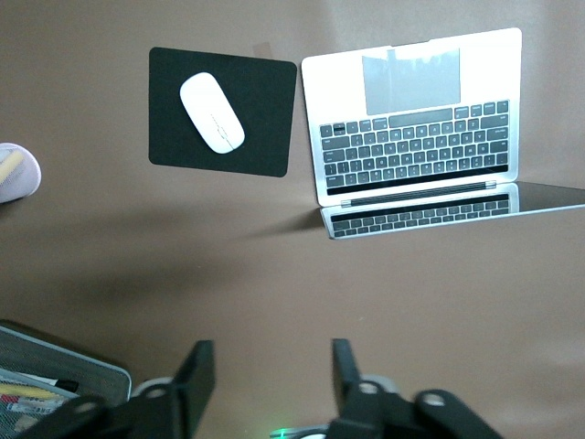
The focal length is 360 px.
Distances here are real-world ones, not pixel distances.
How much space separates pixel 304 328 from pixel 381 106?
371 mm

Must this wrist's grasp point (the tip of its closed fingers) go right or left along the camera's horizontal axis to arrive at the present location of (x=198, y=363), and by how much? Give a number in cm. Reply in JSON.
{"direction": "left", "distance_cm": 2.8}

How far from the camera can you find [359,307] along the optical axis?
0.59m

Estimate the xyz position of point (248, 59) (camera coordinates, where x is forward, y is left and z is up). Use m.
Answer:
(0.488, 0.065, 0.226)

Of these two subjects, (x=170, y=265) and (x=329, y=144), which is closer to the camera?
(x=329, y=144)

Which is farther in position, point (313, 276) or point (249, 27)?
point (313, 276)

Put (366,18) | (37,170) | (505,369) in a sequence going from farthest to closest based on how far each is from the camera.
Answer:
(505,369) → (37,170) → (366,18)

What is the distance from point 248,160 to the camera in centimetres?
52.3

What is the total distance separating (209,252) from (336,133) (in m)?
0.27

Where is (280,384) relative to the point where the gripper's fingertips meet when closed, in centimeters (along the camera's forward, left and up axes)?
(45.9, 1.7, -22.2)

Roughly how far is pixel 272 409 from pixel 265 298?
0.722 ft

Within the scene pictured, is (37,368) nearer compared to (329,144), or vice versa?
(329,144)

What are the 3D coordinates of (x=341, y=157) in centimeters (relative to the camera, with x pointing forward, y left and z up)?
(51.8, -6.7, 9.6)

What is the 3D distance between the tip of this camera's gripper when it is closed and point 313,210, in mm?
390

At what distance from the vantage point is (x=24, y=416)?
55.7cm

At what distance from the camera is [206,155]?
0.52 meters

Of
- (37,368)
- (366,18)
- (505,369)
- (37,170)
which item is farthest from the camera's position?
(505,369)

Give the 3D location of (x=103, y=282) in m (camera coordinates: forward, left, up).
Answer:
(0.571, 0.311, -0.095)

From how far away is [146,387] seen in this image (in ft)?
0.38

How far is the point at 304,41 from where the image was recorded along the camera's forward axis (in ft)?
1.58

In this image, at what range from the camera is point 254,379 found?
62.0 cm

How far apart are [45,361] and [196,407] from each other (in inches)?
22.89

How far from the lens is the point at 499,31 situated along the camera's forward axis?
477 mm

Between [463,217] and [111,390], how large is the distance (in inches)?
23.02

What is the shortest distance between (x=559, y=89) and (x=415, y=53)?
21.7 cm

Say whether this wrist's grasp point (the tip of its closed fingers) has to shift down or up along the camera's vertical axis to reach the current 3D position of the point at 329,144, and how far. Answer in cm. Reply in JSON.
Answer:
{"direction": "up", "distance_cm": 17.7}

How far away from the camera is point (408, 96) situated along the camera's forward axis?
497 mm
